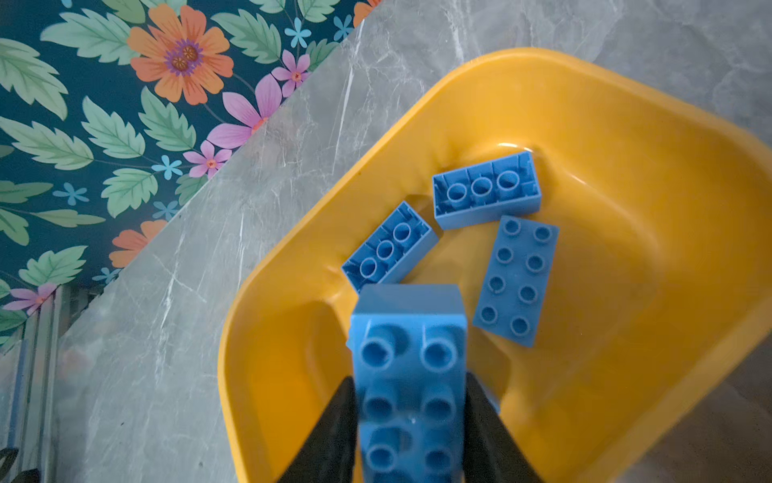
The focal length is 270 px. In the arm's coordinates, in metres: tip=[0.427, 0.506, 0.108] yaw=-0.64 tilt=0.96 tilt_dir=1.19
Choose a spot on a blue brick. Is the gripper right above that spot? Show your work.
Blue brick: at (411, 330)
Spot straight below the gripper: (399, 386)
Offset right in the image ≈ 0.014 m
Offset up in the image ≈ 0.014 m
Image right, in the arm's axes = (cos(yaw), sin(yaw)) = (cos(-0.64), sin(-0.64)) = (0.802, -0.597)
Image up, in the arm's axes = (-sin(yaw), cos(yaw)) = (0.597, 0.802)
Move = offset right * image right + offset up * image up = 0.014 * (0.802, -0.597) + 0.014 * (0.597, 0.802) = (0.020, 0.003) m
Target = tip + move = (0.427, 0.506) + (0.020, 0.003) = (0.447, 0.509) m
Length of the move = sqrt(0.020^2 + 0.003^2) = 0.02022 m
Lined up (within 0.02 m)? 0.02022 >= 0.02, so no
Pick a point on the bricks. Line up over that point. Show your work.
Bricks: at (516, 279)
Spot straight below the gripper: (399, 386)
Offset right in the image ≈ 0.048 m
Offset up in the image ≈ 0.047 m
Image right, in the arm's axes = (cos(yaw), sin(yaw)) = (cos(-0.64), sin(-0.64)) = (0.802, -0.597)
Image up, in the arm's axes = (-sin(yaw), cos(yaw)) = (0.597, 0.802)
Move = offset right * image right + offset up * image up = 0.048 * (0.802, -0.597) + 0.047 * (0.597, 0.802) = (0.067, 0.009) m
Target = tip + move = (0.427, 0.506) + (0.067, 0.009) = (0.494, 0.515) m
Length of the move = sqrt(0.067^2 + 0.009^2) = 0.068 m
Lined up before moving (within 0.02 m)? 0.068 >= 0.02, so no
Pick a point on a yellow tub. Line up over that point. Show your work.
Yellow tub: at (626, 146)
Spot straight below the gripper: (399, 386)
Offset right in the image ≈ 0.108 m
Offset up in the image ≈ 0.098 m
Image right, in the arm's axes = (cos(yaw), sin(yaw)) = (cos(-0.64), sin(-0.64)) = (0.802, -0.597)
Image up, in the arm's axes = (-sin(yaw), cos(yaw)) = (0.597, 0.802)
Move = offset right * image right + offset up * image up = 0.108 * (0.802, -0.597) + 0.098 * (0.597, 0.802) = (0.145, 0.014) m
Target = tip + move = (0.427, 0.506) + (0.145, 0.014) = (0.572, 0.520) m
Length of the move = sqrt(0.145^2 + 0.014^2) = 0.146 m
Lined up before moving (within 0.02 m)? 0.146 >= 0.02, so no
